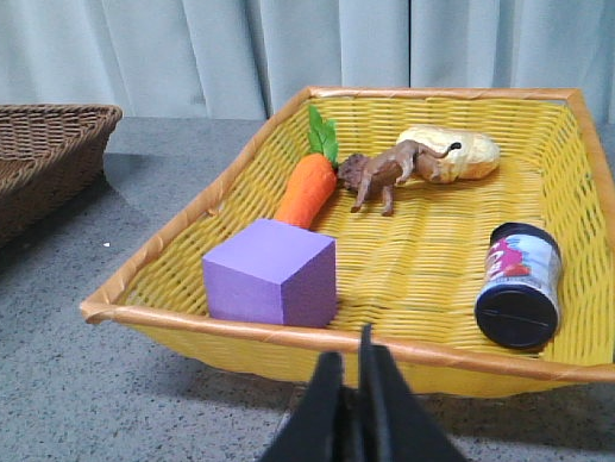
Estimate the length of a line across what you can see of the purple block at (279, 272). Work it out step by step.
Actual size ≈ 8.2 cm
Opposite edges: (203, 268), (335, 275)
Apparent size = sqrt((335 - 203)^2 + (275 - 268)^2) = 132 px
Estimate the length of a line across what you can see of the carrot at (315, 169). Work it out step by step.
Actual size ≈ 3.6 cm
Opposite edges: (297, 163), (336, 176)
Apparent size = sqrt((336 - 297)^2 + (176 - 163)^2) = 41 px
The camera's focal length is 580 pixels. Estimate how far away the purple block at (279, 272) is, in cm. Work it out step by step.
Distance from the camera = focal length * actual size / apparent size = 580 * 8.2 / 132 = 36.0 cm
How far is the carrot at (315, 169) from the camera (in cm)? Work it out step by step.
Distance from the camera = focal length * actual size / apparent size = 580 * 3.6 / 41 = 50.9 cm
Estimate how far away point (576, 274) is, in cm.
37.3
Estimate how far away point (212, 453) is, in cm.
31.6
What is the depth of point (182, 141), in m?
0.742
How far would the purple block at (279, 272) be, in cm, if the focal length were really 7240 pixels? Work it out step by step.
Distance from the camera = focal length * actual size / apparent size = 7240 * 8.2 / 132 = 449.8 cm
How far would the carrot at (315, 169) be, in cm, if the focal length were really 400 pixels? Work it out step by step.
Distance from the camera = focal length * actual size / apparent size = 400 * 3.6 / 41 = 35.1 cm
